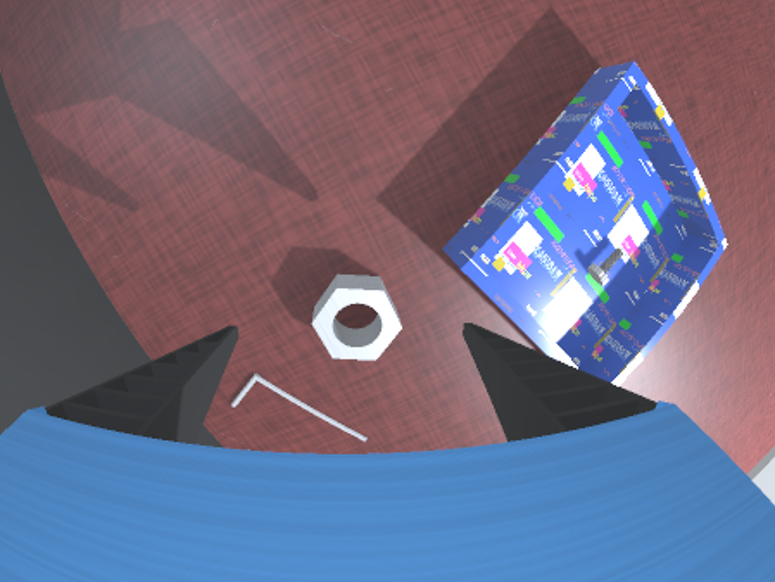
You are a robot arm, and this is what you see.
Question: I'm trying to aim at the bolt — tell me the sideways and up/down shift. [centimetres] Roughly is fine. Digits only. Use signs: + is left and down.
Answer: [-15, -1]

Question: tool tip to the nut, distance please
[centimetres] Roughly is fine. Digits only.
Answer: 5

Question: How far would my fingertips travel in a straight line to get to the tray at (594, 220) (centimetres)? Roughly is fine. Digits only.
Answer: 16

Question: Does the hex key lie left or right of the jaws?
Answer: left

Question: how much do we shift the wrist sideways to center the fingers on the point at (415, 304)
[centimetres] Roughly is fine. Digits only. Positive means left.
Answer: -4

